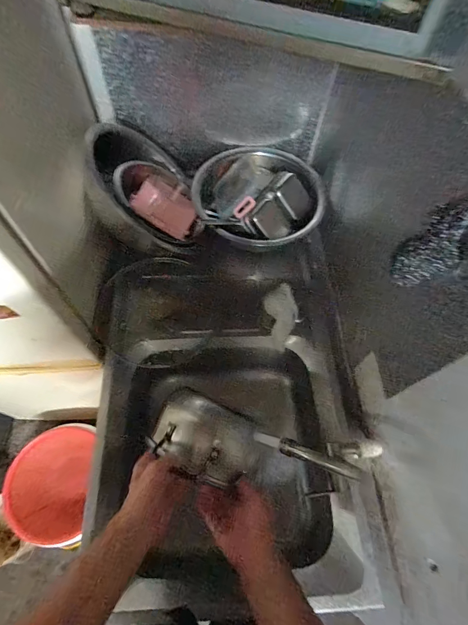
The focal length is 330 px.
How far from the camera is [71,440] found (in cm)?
116.2

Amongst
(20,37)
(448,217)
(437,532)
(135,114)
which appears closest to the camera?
(448,217)

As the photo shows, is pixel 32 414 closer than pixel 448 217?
No

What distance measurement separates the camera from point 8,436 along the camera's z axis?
1390 mm

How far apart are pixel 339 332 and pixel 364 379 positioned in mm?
125

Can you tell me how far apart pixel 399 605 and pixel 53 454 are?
1.047 meters

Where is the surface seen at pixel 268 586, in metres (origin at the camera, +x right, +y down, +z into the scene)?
(0.045, 0.360, 0.434)

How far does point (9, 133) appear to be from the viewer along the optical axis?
0.524 meters

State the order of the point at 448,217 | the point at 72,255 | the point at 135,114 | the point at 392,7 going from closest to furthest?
the point at 392,7, the point at 448,217, the point at 72,255, the point at 135,114

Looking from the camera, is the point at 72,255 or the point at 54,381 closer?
the point at 72,255

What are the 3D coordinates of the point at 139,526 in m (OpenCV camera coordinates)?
(-0.123, 0.280, 0.433)

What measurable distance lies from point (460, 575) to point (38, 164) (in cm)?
88.6

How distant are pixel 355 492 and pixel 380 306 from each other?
1.155 ft

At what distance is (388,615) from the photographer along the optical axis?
57.0 cm

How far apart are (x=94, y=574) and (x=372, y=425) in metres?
0.497

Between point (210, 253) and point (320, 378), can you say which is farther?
point (210, 253)

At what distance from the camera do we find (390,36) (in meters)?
0.317

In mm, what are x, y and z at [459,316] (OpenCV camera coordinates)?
(273, 4, 401)

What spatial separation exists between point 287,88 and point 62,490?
140.0cm

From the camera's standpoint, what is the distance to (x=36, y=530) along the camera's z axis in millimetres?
1037

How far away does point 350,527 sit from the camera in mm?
601

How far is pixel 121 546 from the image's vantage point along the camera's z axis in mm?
410

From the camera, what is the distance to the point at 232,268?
2.831 feet
